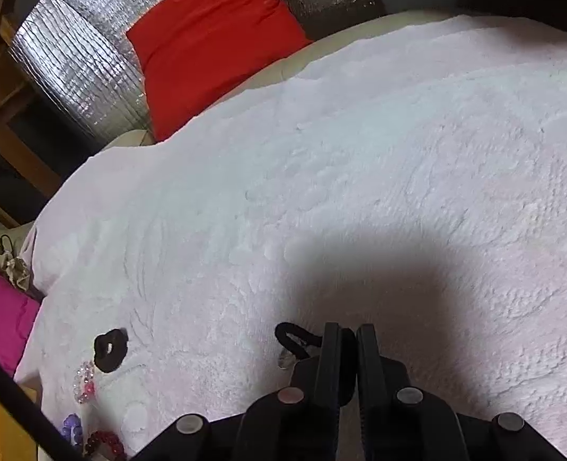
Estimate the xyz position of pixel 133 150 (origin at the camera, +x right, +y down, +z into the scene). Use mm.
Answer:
(-312, -164, 608)

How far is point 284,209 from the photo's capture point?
0.731 feet

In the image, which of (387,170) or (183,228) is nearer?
(387,170)

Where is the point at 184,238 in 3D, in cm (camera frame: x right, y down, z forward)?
(-8.8, 0.6, 27.9)

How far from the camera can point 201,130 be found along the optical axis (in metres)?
0.44

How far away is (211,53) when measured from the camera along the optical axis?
616mm

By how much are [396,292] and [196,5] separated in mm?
775

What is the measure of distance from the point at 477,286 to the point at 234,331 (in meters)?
0.14

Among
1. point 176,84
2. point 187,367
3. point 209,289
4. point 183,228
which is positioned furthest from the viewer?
point 176,84

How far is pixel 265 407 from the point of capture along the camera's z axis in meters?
0.07

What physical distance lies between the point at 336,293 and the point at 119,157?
595 mm

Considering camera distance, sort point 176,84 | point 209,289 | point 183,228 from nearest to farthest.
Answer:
point 209,289 → point 183,228 → point 176,84

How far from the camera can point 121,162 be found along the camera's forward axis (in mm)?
583

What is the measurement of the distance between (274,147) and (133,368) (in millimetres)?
217

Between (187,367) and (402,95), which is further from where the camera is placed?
(402,95)

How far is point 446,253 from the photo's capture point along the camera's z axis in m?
0.14

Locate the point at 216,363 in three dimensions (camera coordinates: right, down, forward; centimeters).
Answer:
(-4.2, 7.7, 18.0)

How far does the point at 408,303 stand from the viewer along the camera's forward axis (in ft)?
0.45

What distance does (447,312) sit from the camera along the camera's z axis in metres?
0.12

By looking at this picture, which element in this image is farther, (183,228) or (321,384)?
(183,228)

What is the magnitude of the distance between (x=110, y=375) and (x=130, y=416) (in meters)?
0.05

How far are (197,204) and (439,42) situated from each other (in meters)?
0.28

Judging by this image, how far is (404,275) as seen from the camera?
0.15 metres
